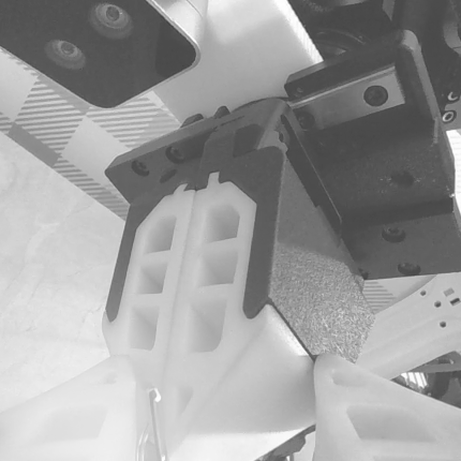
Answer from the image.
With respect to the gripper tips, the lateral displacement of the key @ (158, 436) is 0.013 m left.
